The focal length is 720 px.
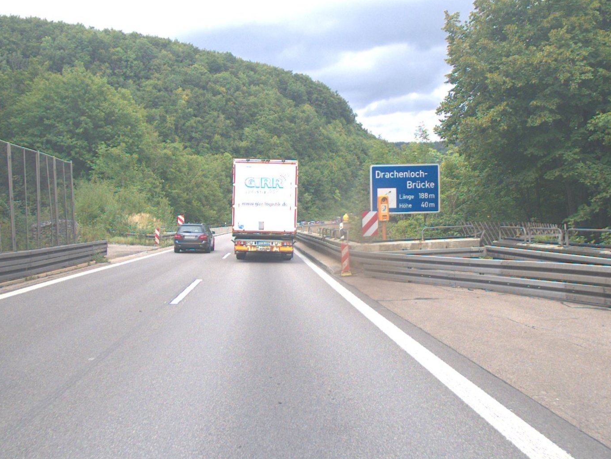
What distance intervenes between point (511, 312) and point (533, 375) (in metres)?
4.93

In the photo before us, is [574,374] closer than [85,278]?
Yes

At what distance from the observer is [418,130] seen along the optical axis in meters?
41.5

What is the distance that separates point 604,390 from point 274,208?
21.5m

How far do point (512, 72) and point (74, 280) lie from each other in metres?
13.6

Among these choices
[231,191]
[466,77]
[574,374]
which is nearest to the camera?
[574,374]

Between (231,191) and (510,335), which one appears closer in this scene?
(510,335)

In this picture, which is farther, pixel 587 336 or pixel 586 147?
pixel 586 147

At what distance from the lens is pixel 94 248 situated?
27.4m

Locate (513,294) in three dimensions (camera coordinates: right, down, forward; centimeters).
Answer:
(432, 128, 1509)

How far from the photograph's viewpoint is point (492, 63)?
21.9 metres

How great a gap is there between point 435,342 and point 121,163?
227ft

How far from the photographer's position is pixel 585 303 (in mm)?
13237

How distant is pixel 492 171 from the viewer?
3012 centimetres

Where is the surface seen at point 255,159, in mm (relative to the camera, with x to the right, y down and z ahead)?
(-1917, -2553, 27444)

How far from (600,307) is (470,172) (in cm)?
2002

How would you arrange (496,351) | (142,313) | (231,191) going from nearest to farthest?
(496,351) → (142,313) → (231,191)

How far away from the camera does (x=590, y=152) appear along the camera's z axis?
74.6ft

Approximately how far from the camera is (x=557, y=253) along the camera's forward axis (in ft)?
53.3

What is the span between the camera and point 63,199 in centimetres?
2552

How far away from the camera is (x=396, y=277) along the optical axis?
66.1 ft

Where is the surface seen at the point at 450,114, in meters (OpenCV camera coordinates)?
(4.93, -3.74, 24.69)

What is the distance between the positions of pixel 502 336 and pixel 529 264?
554cm
